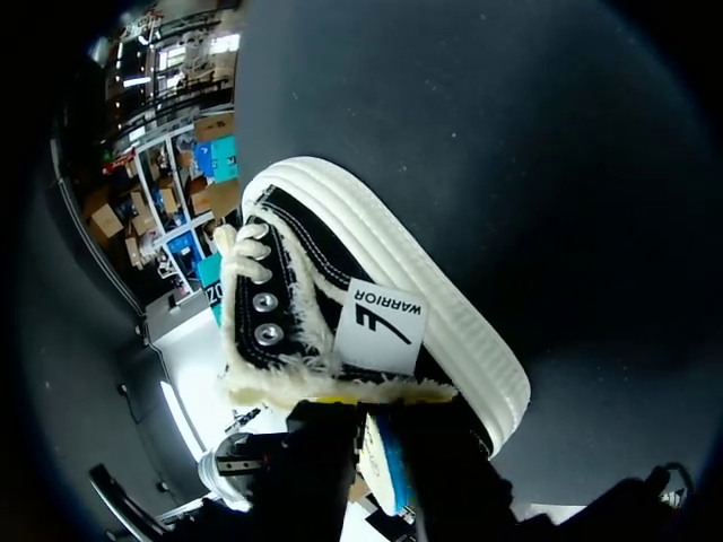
> Find the distance between the surface at (394, 363) and the camera. In m, please. Just the number.
0.094
> Need the closer of the surface at (338, 277) and the surface at (212, 186) to the camera.
surface at (338, 277)
> How far does the camera sit from the surface at (416, 272), in m? Just the number.
0.108
> Ranking the surface at (262, 215) and the surface at (443, 365) by distance from the camera, which comes out farther?
surface at (262, 215)
> Could you work out the distance between the surface at (338, 277) and the surface at (416, 272), in m? Just the number.
0.036
> Please compute the straight-line distance between the surface at (443, 365) and the surface at (347, 250). In m, please. Just the number.
0.068
> From the camera's point of view, is the surface at (347, 250) more than 0.2 m away? Yes or no?
No.
